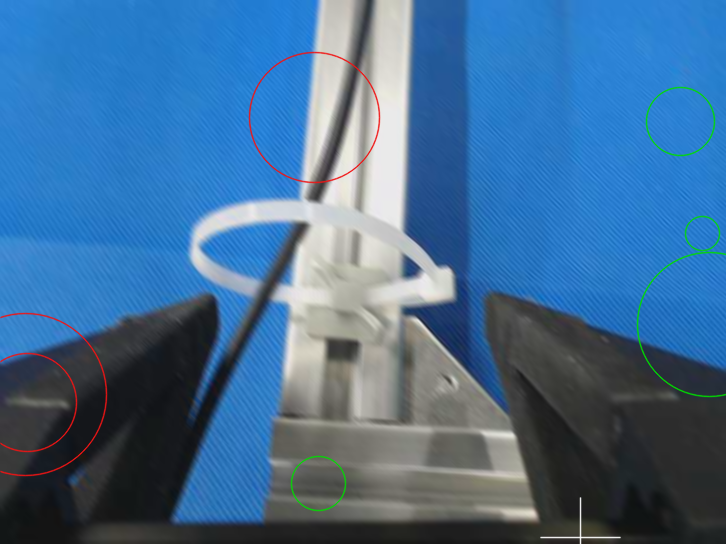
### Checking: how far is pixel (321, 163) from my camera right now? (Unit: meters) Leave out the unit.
0.206

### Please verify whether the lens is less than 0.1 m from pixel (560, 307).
Nope

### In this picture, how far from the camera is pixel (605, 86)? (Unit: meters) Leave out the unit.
0.260

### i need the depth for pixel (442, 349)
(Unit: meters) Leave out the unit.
0.191

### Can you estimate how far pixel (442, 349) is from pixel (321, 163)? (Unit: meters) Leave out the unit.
0.062

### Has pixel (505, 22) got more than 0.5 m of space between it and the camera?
Nope

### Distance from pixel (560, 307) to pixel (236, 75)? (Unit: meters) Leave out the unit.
0.135

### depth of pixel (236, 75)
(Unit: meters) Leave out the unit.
0.257

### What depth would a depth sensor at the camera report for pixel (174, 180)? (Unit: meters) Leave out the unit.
0.238

